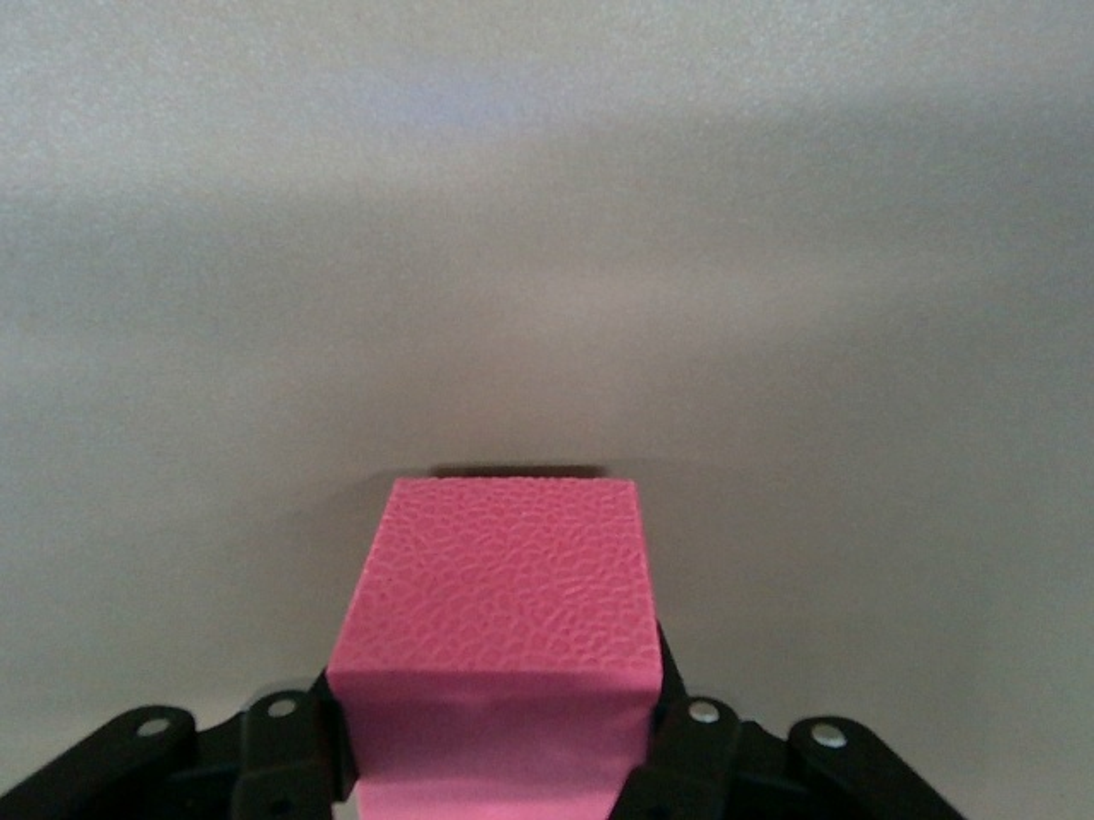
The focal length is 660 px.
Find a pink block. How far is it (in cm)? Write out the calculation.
Pixel: (496, 667)
Edges: (334, 649), (658, 649)
Span in the image = 658 − 334 = 324 px
Real span ≈ 5.5 cm
Distance = focal length × real span ÷ span in the image = 660 × 5.5 ÷ 324 = 11.2 cm
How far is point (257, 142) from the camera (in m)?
0.14
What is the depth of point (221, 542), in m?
0.17
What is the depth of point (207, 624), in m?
0.18
